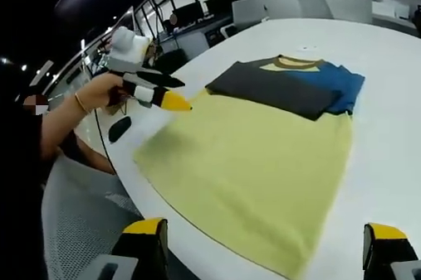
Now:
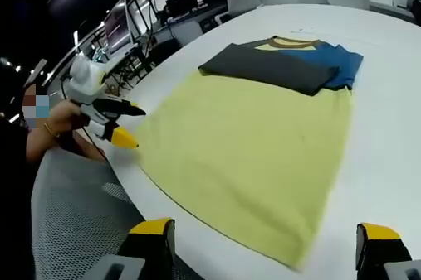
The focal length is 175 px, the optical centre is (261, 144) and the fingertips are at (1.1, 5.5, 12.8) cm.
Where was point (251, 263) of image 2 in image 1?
[252, 273]
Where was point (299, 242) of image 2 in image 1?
[298, 258]
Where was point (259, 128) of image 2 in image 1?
[263, 152]
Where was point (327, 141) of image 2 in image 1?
[327, 165]
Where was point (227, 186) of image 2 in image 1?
[231, 203]
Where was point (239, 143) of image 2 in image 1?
[244, 165]
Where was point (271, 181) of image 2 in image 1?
[273, 201]
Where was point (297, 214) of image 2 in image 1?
[297, 233]
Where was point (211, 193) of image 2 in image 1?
[216, 209]
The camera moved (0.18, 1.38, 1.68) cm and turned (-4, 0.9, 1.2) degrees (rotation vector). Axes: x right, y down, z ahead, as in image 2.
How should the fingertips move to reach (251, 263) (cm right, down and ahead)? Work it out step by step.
Same point in image 1: (252, 273)
Lens distortion: too large to triangulate
Depth by eye: about 13.4 cm
Right of the camera: about -1.0 cm
Down from the camera: about 10.9 cm
From the fingertips = (right, down, depth) - fingertips = (-1.0, 10.9, 13.4) - (1.1, 5.5, 12.8) = (-2.1, 5.4, 0.6) cm
Between the fingers? no
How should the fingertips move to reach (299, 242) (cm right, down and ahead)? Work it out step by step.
Same point in image 1: (298, 258)
Lens distortion: too large to triangulate
Depth by eye: about 13.7 cm
Right of the camera: about 3.4 cm
Down from the camera: about 8.8 cm
From the fingertips = (right, down, depth) - fingertips = (3.4, 8.8, 13.7) - (1.1, 5.5, 12.8) = (2.3, 3.3, 0.9) cm
Between the fingers? no
